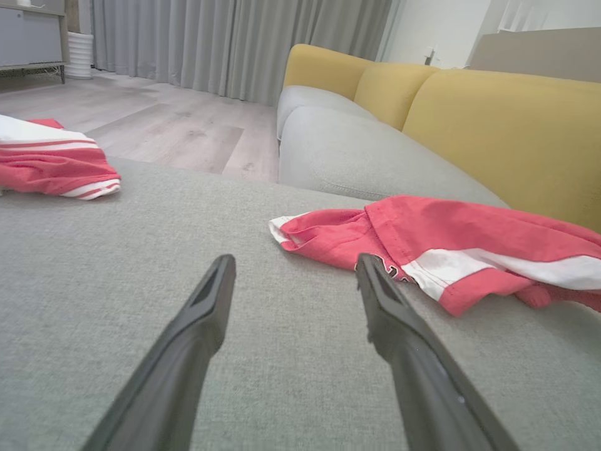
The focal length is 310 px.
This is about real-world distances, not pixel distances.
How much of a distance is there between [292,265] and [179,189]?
0.186 meters

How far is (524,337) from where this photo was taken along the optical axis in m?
0.255

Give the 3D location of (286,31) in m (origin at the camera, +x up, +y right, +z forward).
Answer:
(2.078, -0.152, 3.321)

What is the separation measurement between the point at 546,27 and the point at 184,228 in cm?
213.5

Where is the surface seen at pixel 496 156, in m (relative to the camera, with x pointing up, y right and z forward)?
(0.209, 0.597, 0.938)

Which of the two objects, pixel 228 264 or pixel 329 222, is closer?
pixel 228 264

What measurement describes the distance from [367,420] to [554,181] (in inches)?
32.83

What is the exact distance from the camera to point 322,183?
66.8cm

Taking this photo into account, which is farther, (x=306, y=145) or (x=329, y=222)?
(x=306, y=145)

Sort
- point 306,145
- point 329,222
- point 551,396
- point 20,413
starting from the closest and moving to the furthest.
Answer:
point 20,413, point 551,396, point 329,222, point 306,145

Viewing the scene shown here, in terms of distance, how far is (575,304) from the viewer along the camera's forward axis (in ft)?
1.046

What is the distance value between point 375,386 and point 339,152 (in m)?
0.679

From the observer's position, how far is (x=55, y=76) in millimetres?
2557

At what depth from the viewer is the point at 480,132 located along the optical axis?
1.038m

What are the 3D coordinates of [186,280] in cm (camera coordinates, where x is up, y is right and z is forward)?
(-4.1, -8.6, 22.8)

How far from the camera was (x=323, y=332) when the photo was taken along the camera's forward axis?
0.215 meters

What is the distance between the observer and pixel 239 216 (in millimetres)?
330

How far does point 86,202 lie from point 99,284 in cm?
13.0

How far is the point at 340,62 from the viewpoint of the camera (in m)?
2.647

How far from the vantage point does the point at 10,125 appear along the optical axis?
298mm

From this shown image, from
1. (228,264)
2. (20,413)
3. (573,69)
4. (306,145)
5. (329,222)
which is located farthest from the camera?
(573,69)

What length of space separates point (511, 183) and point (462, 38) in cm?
144.4

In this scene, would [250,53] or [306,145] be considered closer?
[306,145]
